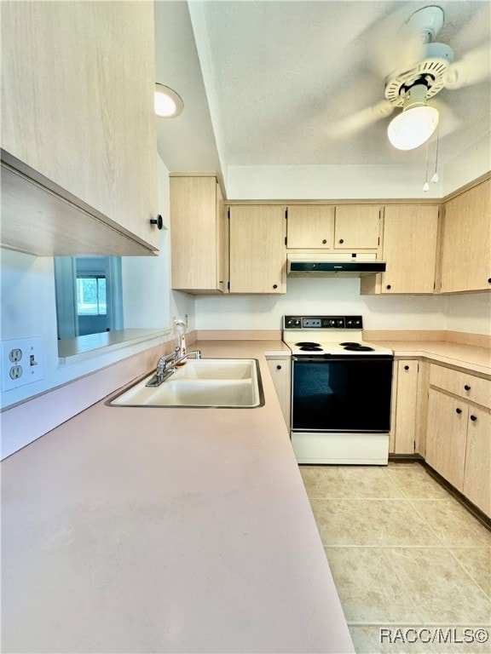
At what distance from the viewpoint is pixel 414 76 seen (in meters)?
1.32

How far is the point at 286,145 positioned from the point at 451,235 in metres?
1.55

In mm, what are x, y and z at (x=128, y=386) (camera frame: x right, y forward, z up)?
(-506, 1099, -256)

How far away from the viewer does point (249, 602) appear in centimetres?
30

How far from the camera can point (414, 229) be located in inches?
87.5

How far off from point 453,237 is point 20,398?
9.40 ft

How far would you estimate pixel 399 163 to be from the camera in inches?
87.5

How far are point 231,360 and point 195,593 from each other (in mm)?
1325

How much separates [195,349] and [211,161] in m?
1.32

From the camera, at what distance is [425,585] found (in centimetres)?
116

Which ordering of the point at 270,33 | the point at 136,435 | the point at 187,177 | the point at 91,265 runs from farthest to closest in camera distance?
the point at 91,265 > the point at 187,177 > the point at 270,33 > the point at 136,435

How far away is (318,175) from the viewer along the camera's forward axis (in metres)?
2.27

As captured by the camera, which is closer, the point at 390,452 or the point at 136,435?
the point at 136,435

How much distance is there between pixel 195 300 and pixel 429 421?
7.33ft

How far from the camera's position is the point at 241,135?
188 centimetres

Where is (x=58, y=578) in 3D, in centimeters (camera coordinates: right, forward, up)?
(-24, 32, -32)

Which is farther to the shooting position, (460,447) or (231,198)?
(231,198)

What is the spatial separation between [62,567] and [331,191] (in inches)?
105

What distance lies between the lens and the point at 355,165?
88.9 inches

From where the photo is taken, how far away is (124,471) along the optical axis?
1.79 ft

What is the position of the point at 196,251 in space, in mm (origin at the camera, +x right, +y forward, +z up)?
(-350, 1819, 539)

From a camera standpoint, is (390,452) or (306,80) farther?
(390,452)

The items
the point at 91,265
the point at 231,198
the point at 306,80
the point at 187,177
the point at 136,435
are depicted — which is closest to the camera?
the point at 136,435
